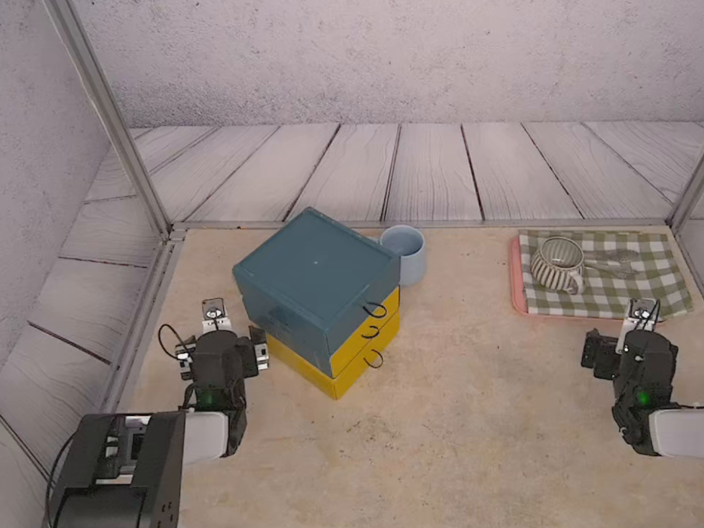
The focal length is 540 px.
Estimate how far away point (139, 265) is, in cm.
118.8
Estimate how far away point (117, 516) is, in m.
0.448
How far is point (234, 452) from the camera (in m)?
0.725
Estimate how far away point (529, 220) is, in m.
1.274
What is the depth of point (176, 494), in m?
0.493
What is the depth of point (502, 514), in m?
0.832
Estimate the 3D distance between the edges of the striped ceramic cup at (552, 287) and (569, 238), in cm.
12.1
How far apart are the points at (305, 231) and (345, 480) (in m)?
0.413
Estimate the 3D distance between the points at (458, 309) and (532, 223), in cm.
32.5
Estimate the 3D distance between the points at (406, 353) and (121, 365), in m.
0.553
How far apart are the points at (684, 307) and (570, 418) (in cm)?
32.6
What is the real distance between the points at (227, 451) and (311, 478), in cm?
22.7
